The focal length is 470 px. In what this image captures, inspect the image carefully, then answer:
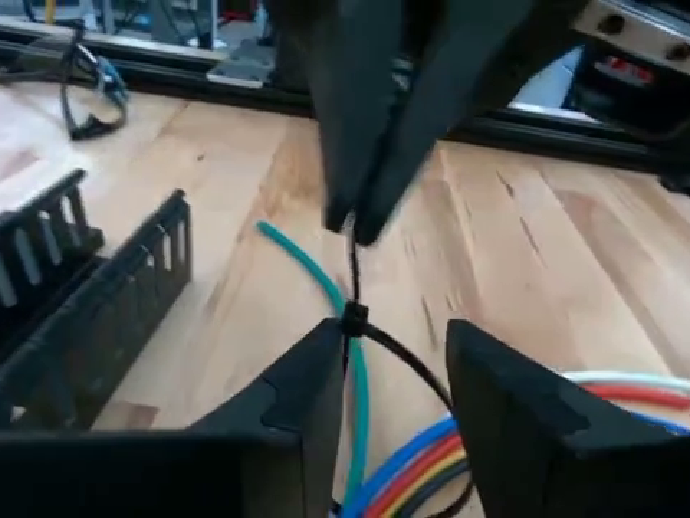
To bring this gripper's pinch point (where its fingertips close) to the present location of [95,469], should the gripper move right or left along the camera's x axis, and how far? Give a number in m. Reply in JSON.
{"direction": "left", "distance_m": 0.032}

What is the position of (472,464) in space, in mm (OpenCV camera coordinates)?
(25, 40, 89)

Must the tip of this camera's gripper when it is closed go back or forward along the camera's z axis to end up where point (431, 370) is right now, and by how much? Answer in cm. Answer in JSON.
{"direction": "forward", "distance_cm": 9.2}

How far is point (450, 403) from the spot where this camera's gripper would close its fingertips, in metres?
0.092

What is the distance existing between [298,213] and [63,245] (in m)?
0.131

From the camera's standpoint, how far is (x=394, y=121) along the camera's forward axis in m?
0.098

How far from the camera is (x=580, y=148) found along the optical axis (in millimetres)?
433

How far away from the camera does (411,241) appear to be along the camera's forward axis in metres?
0.287

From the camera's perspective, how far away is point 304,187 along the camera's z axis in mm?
322

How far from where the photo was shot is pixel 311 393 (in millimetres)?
69

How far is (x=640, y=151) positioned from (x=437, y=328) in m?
0.339

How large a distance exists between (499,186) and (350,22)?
0.297m

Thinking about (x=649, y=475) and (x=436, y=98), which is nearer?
(x=649, y=475)

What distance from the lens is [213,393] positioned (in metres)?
0.180

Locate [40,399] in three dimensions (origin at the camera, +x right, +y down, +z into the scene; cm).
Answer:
(-8.4, 3.9, 13.0)

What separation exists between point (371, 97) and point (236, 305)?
5.79 inches

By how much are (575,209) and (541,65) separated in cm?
26.0

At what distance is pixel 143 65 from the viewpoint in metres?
0.424

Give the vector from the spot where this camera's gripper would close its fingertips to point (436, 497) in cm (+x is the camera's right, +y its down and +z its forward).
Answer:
(1.7, 6.0, 4.6)

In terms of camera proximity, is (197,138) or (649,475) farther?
(197,138)

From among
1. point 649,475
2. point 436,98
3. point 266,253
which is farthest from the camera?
point 266,253

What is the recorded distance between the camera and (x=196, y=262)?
244 mm

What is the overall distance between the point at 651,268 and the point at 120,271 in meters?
0.309

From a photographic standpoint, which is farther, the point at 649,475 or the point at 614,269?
the point at 614,269

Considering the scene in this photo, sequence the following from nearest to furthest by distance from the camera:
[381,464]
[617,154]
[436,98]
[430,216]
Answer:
[436,98] → [381,464] → [430,216] → [617,154]

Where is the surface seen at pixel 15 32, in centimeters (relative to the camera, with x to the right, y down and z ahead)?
(-31.1, -21.3, 44.5)

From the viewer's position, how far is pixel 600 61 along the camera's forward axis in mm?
143
